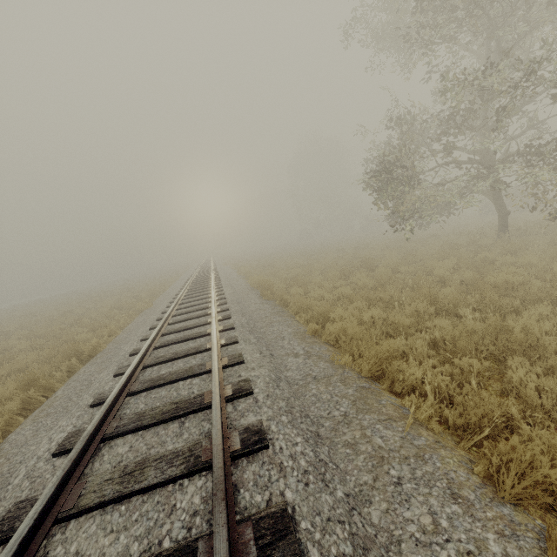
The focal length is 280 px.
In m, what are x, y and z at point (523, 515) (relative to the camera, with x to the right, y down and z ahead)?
(1.82, 1.77, 2.07)

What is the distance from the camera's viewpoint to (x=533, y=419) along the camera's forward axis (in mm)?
3141

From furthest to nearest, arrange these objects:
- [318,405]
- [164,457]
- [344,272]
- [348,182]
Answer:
[348,182] → [344,272] → [318,405] → [164,457]

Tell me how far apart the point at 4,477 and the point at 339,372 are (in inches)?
179

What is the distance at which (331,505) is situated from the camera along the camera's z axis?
218 cm

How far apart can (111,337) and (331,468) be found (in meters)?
9.27

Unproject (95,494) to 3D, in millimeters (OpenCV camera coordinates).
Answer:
(-1719, 2029, 2613)

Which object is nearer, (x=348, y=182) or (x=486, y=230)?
(x=486, y=230)

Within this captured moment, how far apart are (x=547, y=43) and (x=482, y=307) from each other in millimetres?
8064

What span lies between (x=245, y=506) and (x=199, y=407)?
1.65m

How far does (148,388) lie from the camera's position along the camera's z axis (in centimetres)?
459

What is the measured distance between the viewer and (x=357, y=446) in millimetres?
2820

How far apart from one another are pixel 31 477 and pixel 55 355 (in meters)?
7.50

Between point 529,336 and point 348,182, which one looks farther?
point 348,182

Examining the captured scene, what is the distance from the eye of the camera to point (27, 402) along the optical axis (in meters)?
5.71

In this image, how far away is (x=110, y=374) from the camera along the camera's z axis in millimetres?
5648

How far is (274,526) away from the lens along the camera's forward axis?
2002mm

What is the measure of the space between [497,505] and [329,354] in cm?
312

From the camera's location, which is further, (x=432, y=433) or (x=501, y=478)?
(x=432, y=433)

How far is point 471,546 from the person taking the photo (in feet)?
6.04

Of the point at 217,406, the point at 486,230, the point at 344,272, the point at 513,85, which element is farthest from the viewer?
the point at 486,230

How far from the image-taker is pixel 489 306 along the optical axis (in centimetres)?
605

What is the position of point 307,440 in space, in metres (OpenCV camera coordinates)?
(0.31, 1.70, 2.92)
